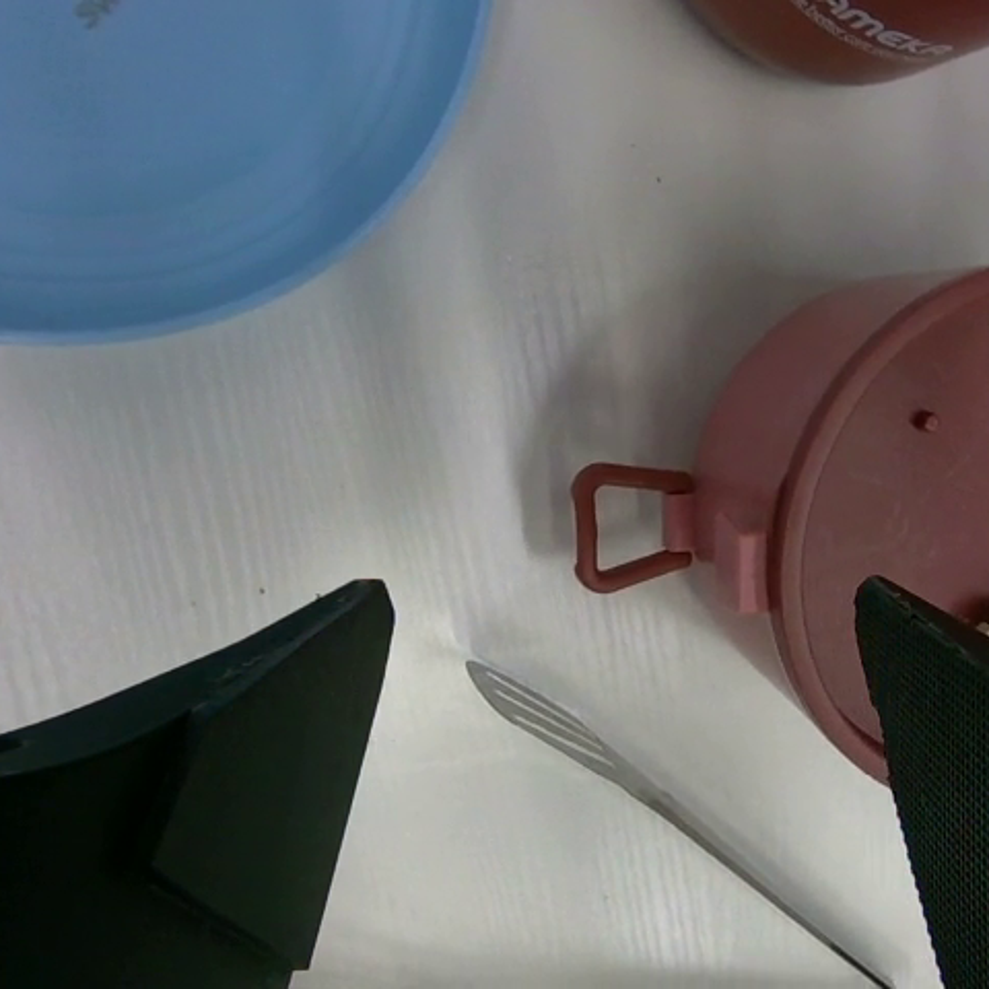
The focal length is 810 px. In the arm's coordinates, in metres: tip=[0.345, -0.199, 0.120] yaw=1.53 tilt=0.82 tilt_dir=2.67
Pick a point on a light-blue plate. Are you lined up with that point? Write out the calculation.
Light-blue plate: at (157, 163)
Where the gripper would land if it went straight down: (481, 516)
Gap right in the picture: about -0.079 m
Gap up in the picture: about 0.093 m
Picture right, in the arm's axes = (cos(yaw), sin(yaw)) = (cos(1.53), sin(1.53)) = (0.041, 0.999)
Picture up, in the arm's axes = (-sin(yaw), cos(yaw)) = (-0.999, 0.041)
Move = gap right * picture right + gap up * picture up = -0.079 * (0.041, 0.999) + 0.093 * (-0.999, 0.041) = (-0.096, -0.075) m
Target = tip + move = (0.345, -0.199) + (-0.096, -0.075) = (0.249, -0.274) m
Length of the move = sqrt((-0.096)^2 + (-0.075)^2) = 0.122 m
Lined up (within 0.02 m)? 0.122 >= 0.02, so no
